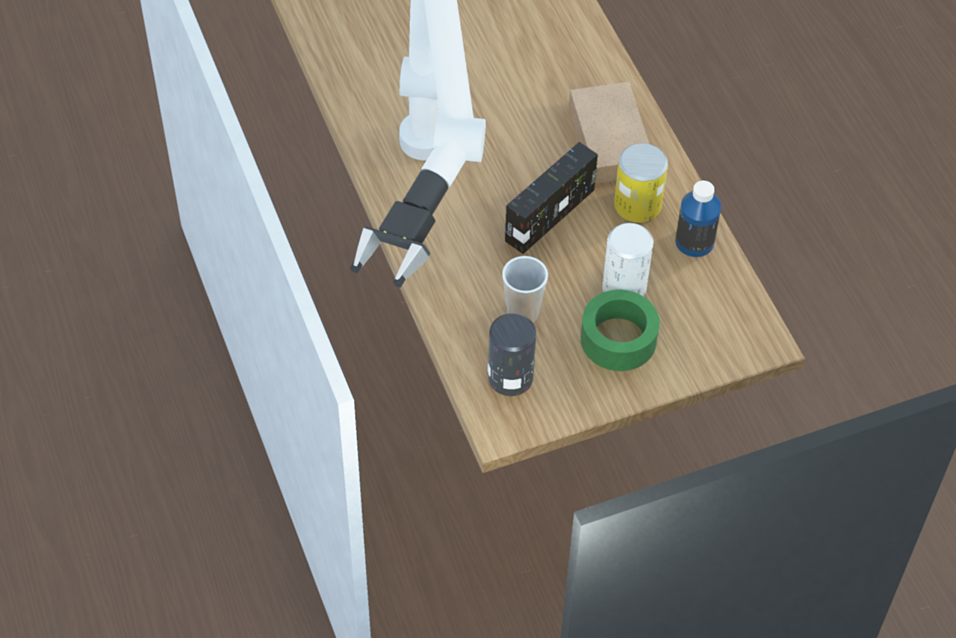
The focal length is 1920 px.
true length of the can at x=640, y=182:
0.12 meters
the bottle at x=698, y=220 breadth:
0.06 meters
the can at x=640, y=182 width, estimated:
0.07 meters
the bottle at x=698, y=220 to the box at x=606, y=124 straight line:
0.27 meters
